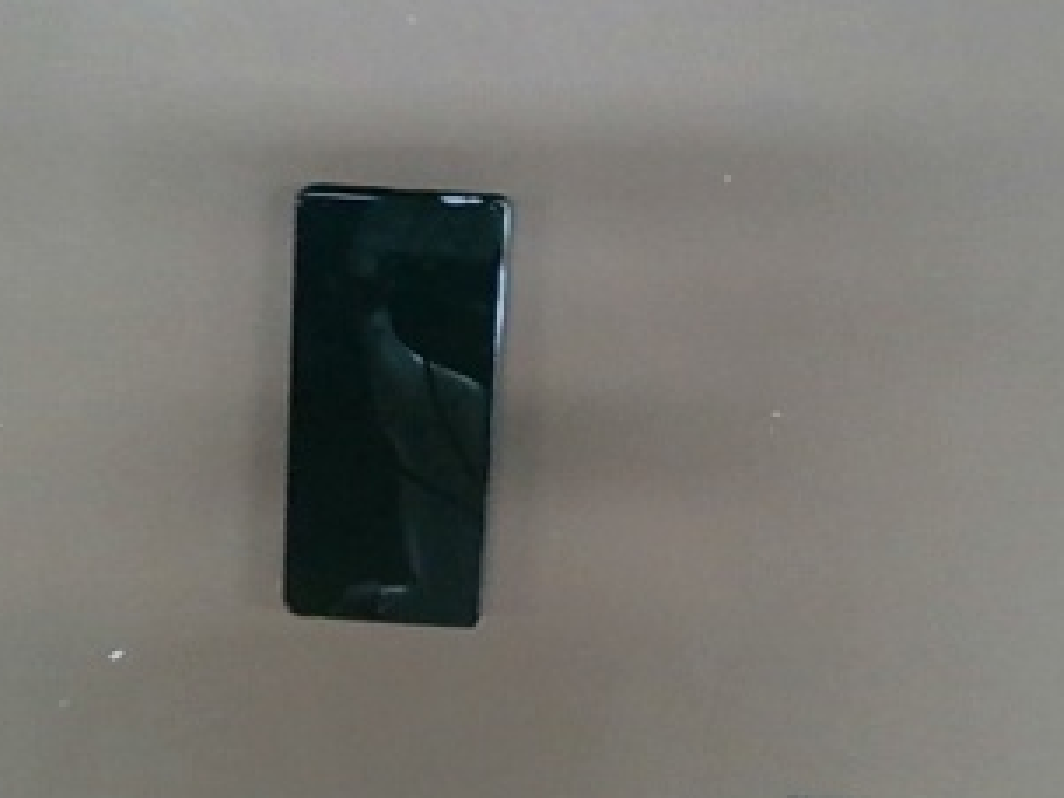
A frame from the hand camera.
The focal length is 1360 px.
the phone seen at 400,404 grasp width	7.1 cm
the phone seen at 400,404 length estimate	15.5 cm
